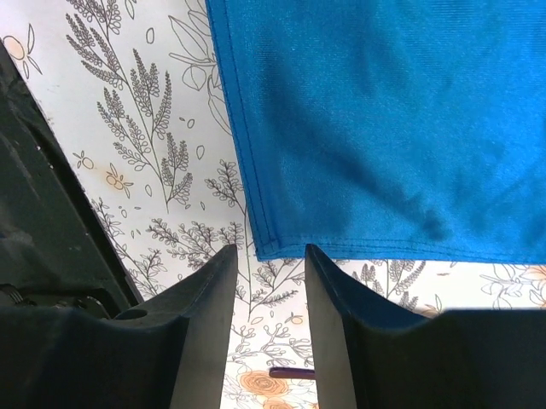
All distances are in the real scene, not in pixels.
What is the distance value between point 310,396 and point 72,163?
235mm

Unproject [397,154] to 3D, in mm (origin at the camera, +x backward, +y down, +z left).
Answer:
(-131, -21, -48)

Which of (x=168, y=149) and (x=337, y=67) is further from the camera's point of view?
(x=168, y=149)

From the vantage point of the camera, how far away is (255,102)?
0.419ft

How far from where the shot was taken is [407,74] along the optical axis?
4.46 inches

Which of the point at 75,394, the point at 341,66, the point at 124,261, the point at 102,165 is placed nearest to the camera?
the point at 75,394

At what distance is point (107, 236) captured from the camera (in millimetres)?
187

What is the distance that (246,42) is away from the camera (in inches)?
4.52

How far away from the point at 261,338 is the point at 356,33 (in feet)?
0.62

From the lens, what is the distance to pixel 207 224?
171mm

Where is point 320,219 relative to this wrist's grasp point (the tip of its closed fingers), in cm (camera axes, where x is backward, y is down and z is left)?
(-0.6, -1.4, -2.3)

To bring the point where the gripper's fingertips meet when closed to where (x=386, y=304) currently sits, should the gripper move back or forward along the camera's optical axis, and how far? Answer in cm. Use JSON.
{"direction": "back", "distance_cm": 6.9}

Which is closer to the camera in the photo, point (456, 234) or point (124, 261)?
point (456, 234)

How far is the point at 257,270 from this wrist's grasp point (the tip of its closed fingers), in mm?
40

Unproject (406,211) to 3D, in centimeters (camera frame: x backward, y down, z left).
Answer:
(-14.6, 0.2, -5.8)

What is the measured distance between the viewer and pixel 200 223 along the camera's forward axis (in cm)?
17.1

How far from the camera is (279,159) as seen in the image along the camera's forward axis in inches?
5.53

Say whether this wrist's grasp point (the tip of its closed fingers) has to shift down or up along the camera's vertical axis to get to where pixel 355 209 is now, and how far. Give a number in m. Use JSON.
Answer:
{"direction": "up", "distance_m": 0.019}

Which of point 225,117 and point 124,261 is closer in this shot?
point 225,117

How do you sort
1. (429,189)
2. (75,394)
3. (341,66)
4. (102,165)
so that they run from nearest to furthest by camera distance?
(75,394) < (341,66) < (429,189) < (102,165)

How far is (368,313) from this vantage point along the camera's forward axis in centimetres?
7.3

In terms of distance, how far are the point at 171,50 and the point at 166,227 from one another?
8.9 cm

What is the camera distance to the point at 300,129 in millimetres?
131

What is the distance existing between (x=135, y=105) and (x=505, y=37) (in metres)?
0.13

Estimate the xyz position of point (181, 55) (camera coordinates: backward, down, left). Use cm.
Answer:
(-12.3, -5.6, 3.4)

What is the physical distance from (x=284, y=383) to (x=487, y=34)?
24.9 cm

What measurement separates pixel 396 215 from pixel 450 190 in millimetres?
24
